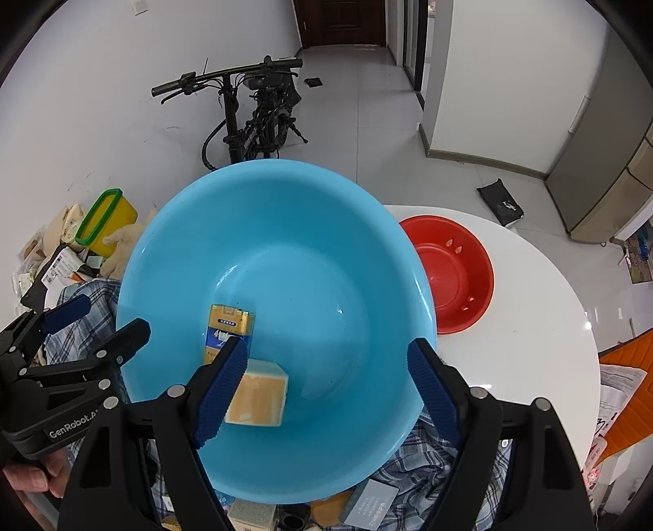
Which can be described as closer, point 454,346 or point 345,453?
point 345,453

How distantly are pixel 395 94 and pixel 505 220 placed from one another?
58.97 inches

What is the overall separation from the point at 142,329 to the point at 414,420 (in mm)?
196

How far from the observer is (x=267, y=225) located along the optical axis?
0.27 m

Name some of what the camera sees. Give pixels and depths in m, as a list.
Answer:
- white bench (530, 326): 0.269 m
- red bowl (453, 273): 0.312 m

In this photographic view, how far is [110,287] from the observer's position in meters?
0.26

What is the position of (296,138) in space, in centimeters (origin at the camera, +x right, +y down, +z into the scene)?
(-19.9, -95.7, 158.3)

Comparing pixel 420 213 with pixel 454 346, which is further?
pixel 420 213

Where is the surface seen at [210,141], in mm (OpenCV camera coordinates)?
(-651, -756, 1178)

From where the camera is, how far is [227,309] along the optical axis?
28.0cm

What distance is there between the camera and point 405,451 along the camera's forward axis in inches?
8.42

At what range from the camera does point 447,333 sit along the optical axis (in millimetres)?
255

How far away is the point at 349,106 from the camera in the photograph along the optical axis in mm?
1704

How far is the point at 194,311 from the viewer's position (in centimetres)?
28.5

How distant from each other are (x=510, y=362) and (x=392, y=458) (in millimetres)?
202

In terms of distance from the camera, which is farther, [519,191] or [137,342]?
[519,191]

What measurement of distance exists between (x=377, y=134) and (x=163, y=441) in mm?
1828

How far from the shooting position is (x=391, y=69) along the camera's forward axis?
201.5 cm
